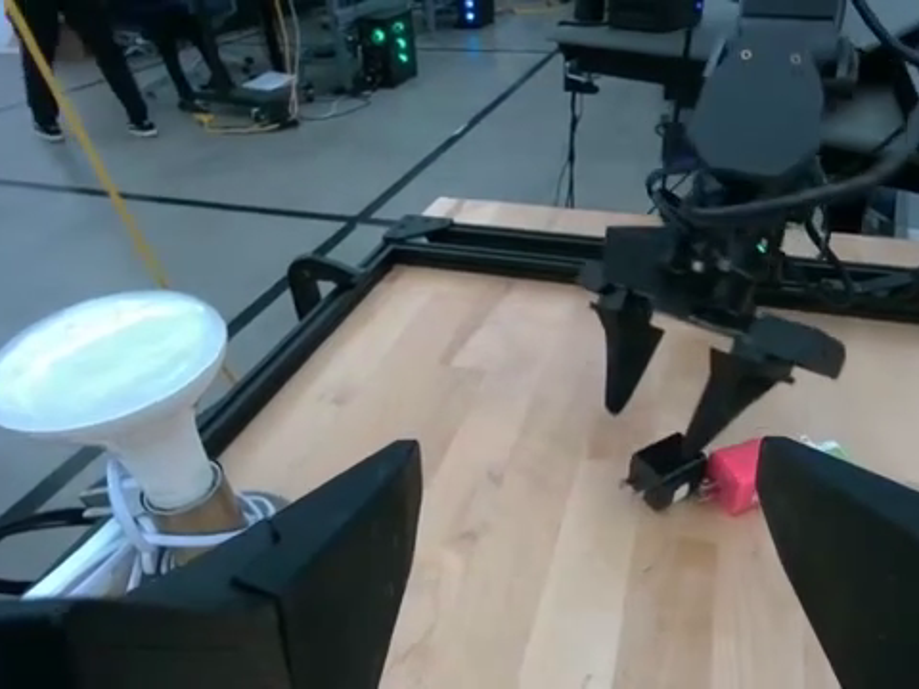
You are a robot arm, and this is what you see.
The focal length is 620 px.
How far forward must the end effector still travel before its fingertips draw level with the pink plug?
0.246 m forward.
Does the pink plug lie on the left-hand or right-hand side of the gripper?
Right!
